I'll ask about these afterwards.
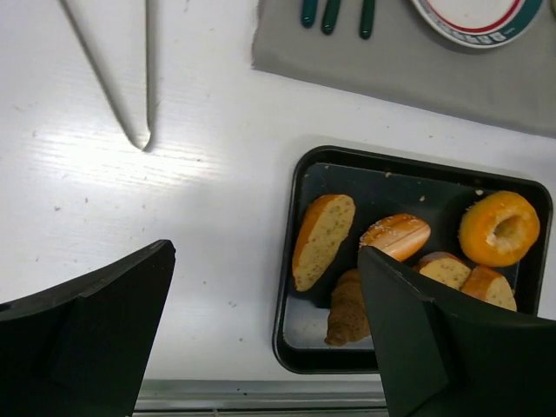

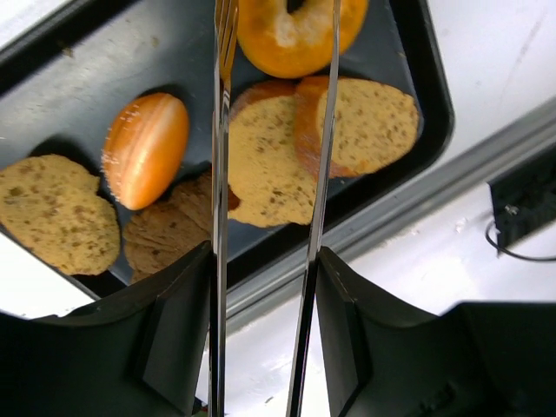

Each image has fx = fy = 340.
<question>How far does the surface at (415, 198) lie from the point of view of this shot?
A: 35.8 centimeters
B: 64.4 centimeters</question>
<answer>A</answer>
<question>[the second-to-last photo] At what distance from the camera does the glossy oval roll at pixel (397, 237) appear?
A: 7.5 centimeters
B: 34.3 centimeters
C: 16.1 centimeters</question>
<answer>B</answer>
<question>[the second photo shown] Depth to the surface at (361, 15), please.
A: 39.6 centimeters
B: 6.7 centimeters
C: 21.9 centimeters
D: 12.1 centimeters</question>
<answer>C</answer>
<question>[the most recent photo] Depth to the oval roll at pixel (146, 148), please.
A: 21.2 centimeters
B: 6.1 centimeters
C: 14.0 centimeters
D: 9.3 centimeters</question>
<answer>A</answer>
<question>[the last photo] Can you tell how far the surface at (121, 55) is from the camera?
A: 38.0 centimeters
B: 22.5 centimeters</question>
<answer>B</answer>
